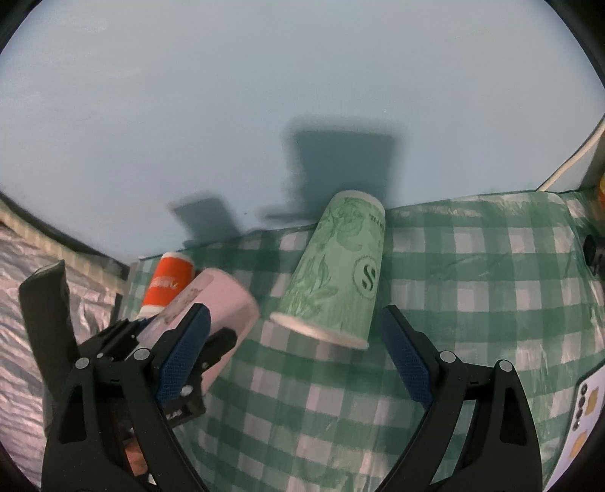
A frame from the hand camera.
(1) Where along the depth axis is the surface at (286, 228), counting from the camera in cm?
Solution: 29.7 cm
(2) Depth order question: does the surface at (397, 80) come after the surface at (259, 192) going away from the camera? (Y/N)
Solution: N
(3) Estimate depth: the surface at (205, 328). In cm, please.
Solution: 10.4 cm
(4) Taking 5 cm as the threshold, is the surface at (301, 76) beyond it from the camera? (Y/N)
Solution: Y
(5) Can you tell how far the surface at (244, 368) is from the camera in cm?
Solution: 24.2 cm
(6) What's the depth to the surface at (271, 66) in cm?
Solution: 11.4 cm
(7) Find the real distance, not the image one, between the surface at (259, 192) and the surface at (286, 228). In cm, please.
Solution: 7.3 cm
